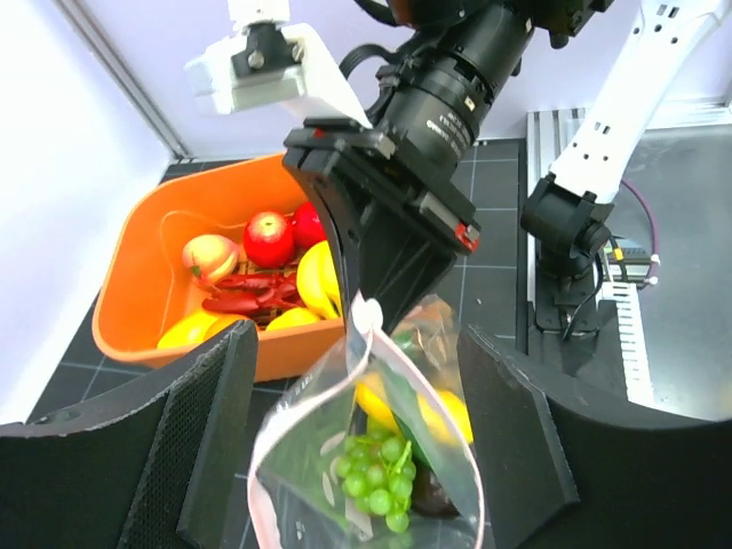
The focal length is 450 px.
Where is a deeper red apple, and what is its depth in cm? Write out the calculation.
Location: (268, 231)
Opposite edges: (269, 212), (269, 268)
Apparent size = 268 − 212 = 56 px
Actual size ≈ 7.9 cm
Distance from the camera = focal length × actual size / apparent size = 450 × 7.9 / 56 = 63.5 cm
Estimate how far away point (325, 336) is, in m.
0.458
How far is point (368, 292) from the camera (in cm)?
23.7
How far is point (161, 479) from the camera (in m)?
0.078
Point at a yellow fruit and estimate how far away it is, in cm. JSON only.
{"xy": [293, 315], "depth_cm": 53.9}
